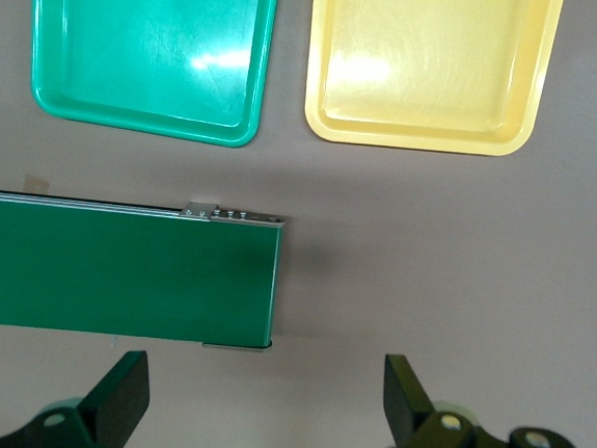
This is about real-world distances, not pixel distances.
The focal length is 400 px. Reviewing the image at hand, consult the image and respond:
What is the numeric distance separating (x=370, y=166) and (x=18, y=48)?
16.90 inches

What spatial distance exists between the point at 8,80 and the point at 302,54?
0.342 metres

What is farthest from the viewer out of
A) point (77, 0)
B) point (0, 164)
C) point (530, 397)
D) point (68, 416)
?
point (530, 397)

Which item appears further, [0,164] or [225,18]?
[0,164]

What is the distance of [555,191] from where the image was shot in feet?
1.664

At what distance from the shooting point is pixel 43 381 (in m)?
0.566

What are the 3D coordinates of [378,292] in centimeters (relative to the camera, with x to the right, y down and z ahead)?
(10.7, 9.1, 53.9)

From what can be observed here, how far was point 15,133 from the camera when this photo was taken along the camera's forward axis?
1.553 feet

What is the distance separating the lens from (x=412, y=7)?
1.457 ft

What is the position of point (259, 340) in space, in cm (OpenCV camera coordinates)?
(-4.7, 13.8, 48.0)

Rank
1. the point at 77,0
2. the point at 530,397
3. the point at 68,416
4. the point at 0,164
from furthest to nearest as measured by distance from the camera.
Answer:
the point at 530,397
the point at 0,164
the point at 77,0
the point at 68,416

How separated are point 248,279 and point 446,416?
36.3cm

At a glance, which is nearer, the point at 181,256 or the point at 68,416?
the point at 68,416

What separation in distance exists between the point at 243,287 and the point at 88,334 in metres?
0.253

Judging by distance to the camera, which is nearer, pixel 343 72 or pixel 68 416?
pixel 68 416

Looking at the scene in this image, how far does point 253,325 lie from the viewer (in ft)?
1.556

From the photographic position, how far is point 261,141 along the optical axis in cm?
48.3

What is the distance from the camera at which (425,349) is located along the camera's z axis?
1.852 feet

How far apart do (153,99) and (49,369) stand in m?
0.405

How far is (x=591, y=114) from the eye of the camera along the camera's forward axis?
0.482 metres

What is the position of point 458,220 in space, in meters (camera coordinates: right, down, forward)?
(0.205, -0.004, 0.515)

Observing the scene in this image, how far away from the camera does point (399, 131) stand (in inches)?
18.48

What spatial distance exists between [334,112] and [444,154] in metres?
0.145
